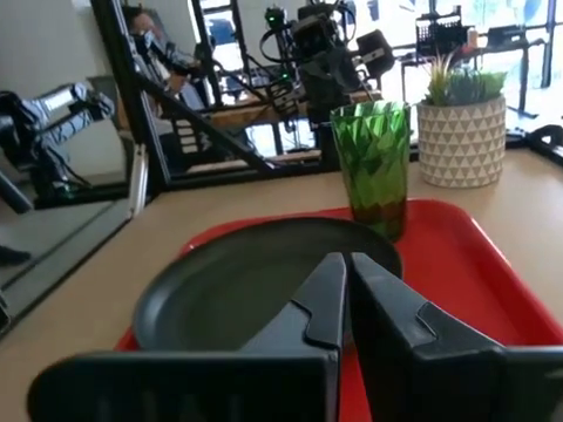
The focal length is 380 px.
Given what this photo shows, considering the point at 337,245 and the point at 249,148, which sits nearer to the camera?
the point at 337,245

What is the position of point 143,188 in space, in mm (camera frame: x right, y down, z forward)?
(-262, -44, 757)

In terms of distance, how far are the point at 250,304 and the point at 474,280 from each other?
8.78 inches

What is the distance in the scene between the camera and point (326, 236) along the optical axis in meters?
0.46

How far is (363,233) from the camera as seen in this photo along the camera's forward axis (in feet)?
1.41

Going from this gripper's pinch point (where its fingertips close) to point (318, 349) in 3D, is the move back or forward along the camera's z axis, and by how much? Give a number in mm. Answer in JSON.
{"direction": "back", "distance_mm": 50}

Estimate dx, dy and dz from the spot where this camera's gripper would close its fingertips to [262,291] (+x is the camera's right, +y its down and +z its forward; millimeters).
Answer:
(-40, 67, 301)

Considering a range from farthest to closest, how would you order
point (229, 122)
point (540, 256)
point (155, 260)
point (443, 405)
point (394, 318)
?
point (229, 122)
point (155, 260)
point (540, 256)
point (394, 318)
point (443, 405)

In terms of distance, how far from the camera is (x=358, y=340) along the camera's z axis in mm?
91

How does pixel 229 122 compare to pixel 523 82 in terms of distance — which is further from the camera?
pixel 523 82

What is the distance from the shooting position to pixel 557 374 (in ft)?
0.11

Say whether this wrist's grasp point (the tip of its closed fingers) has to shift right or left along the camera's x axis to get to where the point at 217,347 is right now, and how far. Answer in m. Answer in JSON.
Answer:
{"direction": "left", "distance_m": 0.076}

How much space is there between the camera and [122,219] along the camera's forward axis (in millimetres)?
718

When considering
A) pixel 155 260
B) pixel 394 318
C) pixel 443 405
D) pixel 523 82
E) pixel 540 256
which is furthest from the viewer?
pixel 523 82

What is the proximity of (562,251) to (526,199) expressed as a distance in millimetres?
138

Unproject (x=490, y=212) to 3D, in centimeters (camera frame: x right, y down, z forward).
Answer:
(27.9, 0.2, 48.7)

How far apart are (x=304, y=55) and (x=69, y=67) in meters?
4.68

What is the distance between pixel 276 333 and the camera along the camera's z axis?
0.06m

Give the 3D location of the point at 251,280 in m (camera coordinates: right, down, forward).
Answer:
(-0.032, 0.077, 0.431)

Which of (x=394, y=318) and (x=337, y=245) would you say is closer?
(x=394, y=318)

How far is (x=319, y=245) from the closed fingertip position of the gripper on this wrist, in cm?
35.4

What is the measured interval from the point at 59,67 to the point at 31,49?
0.31 metres

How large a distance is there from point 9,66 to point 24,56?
19.3 cm

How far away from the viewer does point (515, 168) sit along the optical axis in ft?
2.02

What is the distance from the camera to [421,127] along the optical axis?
1.957 ft

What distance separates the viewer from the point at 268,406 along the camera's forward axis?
3.7 cm

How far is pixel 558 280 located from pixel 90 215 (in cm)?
77.8
